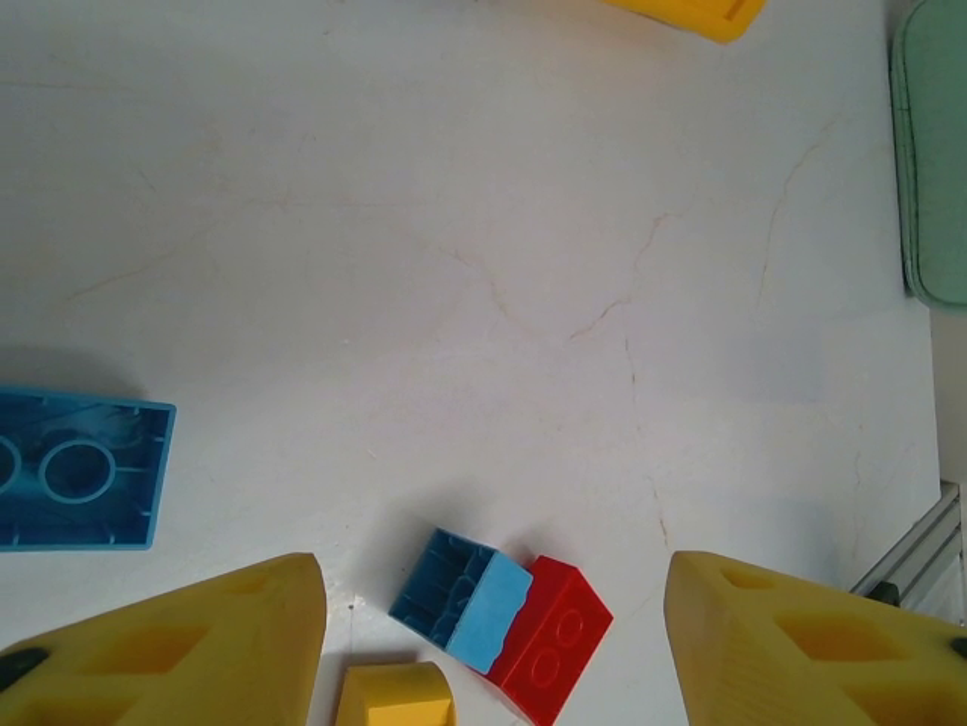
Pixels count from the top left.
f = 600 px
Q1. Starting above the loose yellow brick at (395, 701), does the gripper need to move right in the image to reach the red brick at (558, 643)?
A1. Yes.

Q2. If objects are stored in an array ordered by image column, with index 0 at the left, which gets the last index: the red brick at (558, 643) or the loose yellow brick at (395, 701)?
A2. The red brick.

